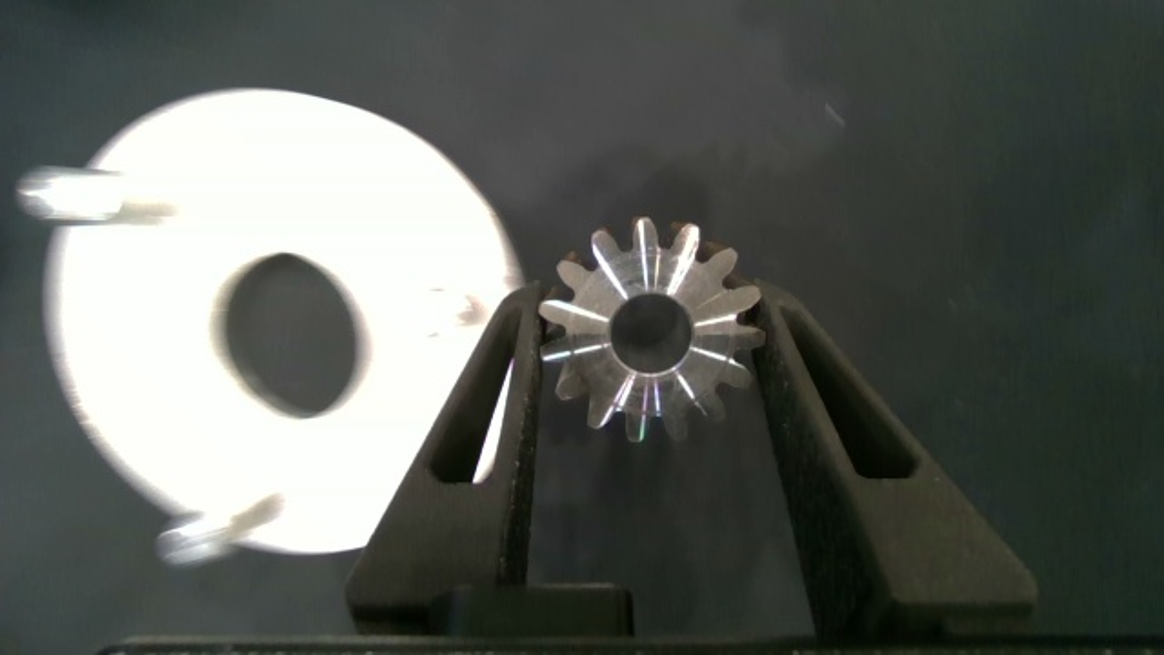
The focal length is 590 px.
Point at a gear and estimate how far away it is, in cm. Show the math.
Position in the image: (648, 344)
Opposite edges: (643, 218), (659, 416)
Apparent span = √((659 - 643)² + (416 - 218)²) = 199 px
Real span ≈ 3.6 cm
Depth = focal length · real span / apparent span = 590 · 3.6 / 199 = 10.7 cm
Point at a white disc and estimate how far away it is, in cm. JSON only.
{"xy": [293, 175], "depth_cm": 16.5}
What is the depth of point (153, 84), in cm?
17.2
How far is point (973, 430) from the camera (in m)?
0.172
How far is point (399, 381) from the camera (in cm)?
17.4
